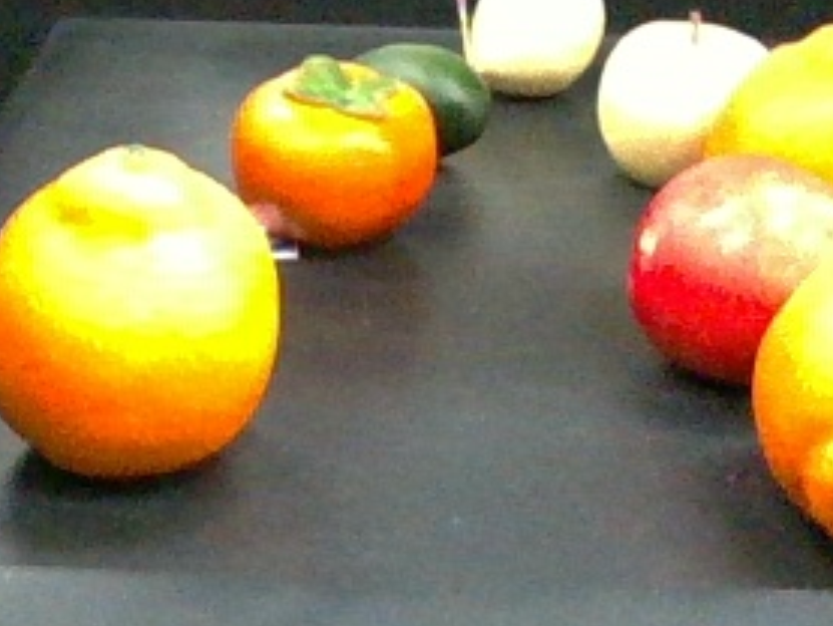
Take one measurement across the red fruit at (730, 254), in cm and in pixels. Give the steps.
True span ≈ 7.3 cm
Edges: (654, 344), (803, 169)
Apparent span = √((803 − 654)² + (344 − 169)²) = 230 px
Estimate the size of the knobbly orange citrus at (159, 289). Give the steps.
True span ≈ 9.0 cm
Edges: (17, 432), (242, 207)
Apparent span = √((242 − 17)² + (432 − 207)²) = 318 px
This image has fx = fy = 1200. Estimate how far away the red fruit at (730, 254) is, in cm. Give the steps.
Depth = focal length × true span / apparent span = 1200 × 7.3 / 230 = 38.1 cm
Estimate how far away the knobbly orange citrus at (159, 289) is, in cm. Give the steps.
Depth = focal length × true span / apparent span = 1200 × 9.0 / 318 = 34.0 cm
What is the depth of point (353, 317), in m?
0.457
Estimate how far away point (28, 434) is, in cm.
33.8
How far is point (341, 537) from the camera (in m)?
0.332
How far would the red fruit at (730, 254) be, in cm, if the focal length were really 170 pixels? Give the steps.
Depth = focal length × true span / apparent span = 170 × 7.3 / 230 = 5.4 cm
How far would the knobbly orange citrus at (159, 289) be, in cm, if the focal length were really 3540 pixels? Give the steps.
Depth = focal length × true span / apparent span = 3540 × 9.0 / 318 = 100.2 cm
